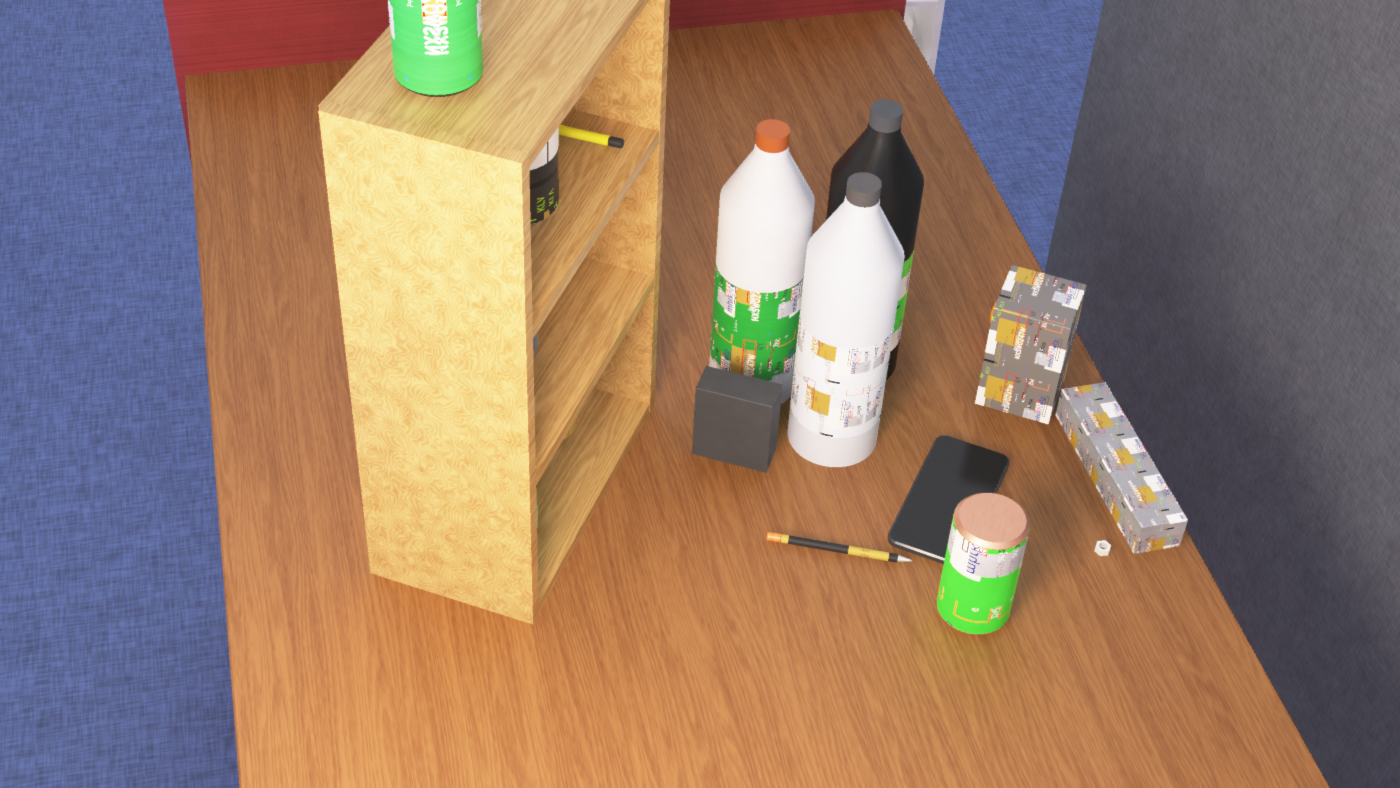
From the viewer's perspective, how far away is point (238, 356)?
6.370 ft

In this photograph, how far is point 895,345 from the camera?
193.4cm

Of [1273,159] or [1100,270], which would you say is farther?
[1100,270]

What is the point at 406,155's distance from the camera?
139.2 centimetres

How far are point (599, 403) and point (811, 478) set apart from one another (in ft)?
0.729

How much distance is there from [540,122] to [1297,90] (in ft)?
3.446

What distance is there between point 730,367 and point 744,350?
0.031 meters

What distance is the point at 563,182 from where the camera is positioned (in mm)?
1613

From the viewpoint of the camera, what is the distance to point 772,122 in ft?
5.714

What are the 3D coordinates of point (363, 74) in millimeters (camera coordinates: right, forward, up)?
(-249, 1429, 237)

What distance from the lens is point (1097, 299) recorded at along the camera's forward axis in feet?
8.861

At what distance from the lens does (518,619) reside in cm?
171.1

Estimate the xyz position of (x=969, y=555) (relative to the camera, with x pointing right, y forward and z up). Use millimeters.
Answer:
(231, 1654, -138)

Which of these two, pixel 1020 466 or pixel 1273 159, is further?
pixel 1273 159

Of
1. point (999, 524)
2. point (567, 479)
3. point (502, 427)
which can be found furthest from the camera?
point (567, 479)

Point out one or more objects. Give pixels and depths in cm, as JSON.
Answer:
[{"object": "box", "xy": [1121, 468], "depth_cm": 182.9}, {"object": "phone", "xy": [941, 494], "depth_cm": 183.4}]

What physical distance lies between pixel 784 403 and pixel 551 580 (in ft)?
1.093

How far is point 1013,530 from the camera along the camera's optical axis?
1650mm
